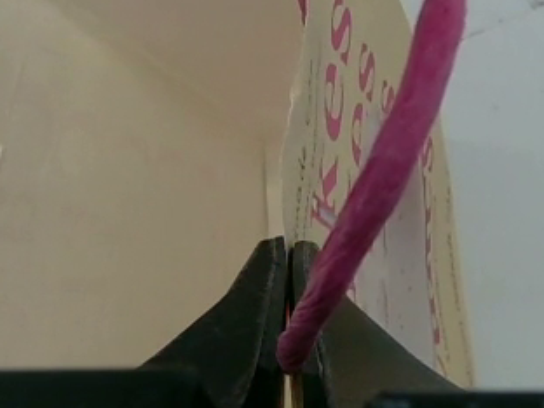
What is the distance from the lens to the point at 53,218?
1.351 ft

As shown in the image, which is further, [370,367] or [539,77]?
[539,77]

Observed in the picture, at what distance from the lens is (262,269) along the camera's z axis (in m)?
0.124

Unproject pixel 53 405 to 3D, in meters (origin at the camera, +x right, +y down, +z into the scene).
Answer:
(-0.011, 0.010, 0.034)

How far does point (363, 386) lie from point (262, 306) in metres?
0.032

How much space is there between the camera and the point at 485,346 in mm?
438

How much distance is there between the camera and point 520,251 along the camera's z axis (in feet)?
1.494

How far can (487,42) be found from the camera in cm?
48.3

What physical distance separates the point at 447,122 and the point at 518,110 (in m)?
0.057

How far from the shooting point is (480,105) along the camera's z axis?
47.1 cm

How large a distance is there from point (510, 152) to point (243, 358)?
0.423 metres

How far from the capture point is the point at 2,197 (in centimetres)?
41.3

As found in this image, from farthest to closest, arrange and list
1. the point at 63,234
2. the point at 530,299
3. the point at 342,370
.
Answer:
the point at 530,299, the point at 63,234, the point at 342,370

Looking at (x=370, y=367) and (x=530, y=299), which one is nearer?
(x=370, y=367)

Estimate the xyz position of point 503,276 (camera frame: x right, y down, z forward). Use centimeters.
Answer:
(15.3, 4.8, 45.0)

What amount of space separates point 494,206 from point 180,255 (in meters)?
0.211

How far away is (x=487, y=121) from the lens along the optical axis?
47.0 cm
